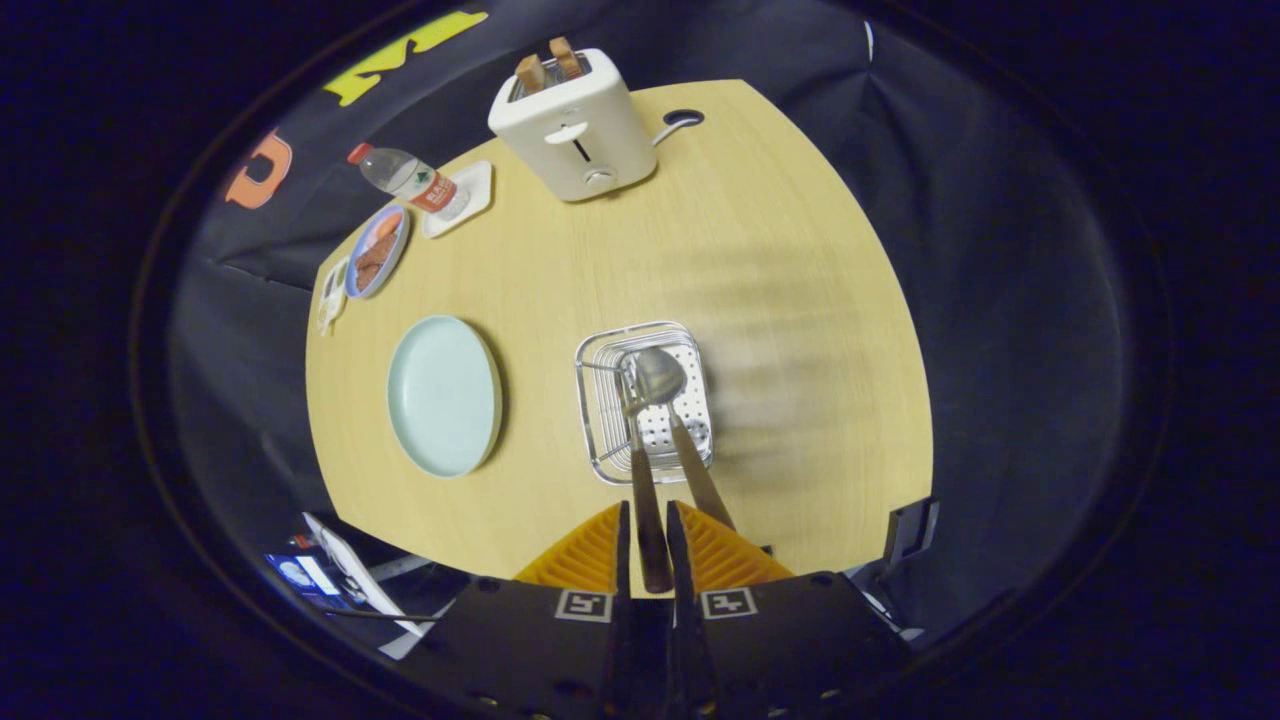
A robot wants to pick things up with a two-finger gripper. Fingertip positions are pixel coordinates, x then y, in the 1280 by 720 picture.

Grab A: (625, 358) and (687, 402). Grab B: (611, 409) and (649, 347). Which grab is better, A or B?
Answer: A

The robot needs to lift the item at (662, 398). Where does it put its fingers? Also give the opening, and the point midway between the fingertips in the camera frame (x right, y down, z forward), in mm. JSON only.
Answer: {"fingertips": [[645, 335], [672, 420]], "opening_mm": 86, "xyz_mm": [8, 10, 271]}

